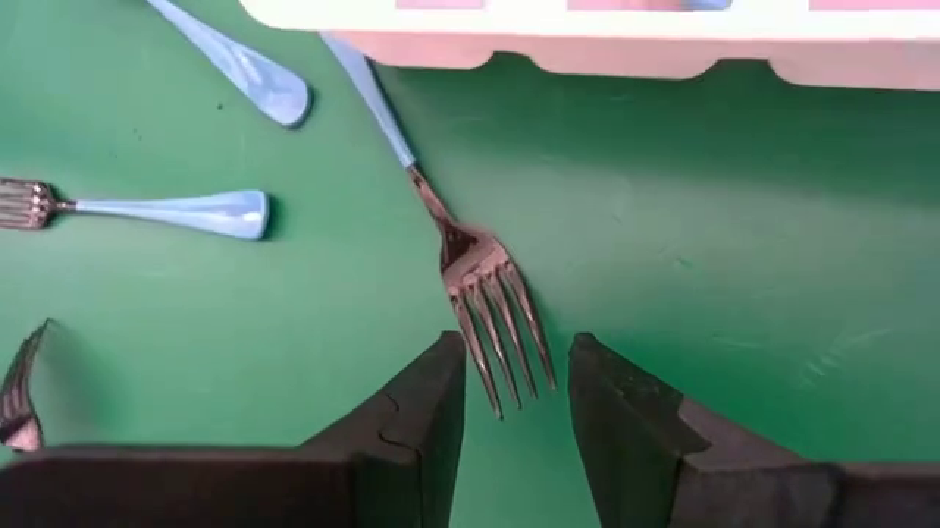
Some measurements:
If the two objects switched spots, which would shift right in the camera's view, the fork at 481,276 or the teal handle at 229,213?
The teal handle
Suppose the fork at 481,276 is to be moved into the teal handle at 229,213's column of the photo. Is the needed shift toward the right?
No
